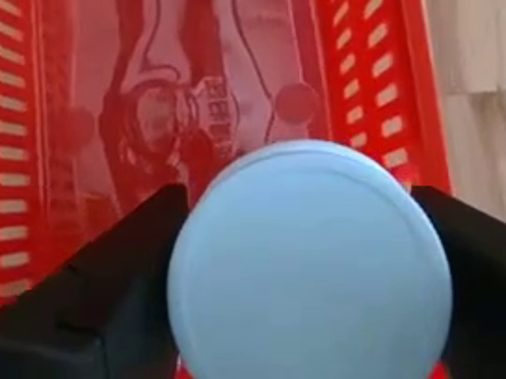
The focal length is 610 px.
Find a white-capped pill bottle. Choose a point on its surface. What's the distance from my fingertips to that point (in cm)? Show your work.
Where the fingertips would meet: pixel (310, 206), depth ≈ 10.9 cm
White-capped pill bottle: pixel (309, 285), depth ≈ 7.7 cm
Forward = object depth - fingertip depth = 7.7 - 10.9 = -3.2 cm
Right of the fingertips ≈ -0.3 cm
Down from the fingertips ≈ 0.5 cm
Straight-line distance = sqrt(forward^2 + right^2 + down^2) = sqrt((-3.2)^2 + (-0.3)^2 + 0.5^2) = 3.3 cm
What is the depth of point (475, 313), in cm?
7.9
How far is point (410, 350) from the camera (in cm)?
7.7
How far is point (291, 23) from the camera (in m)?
0.176
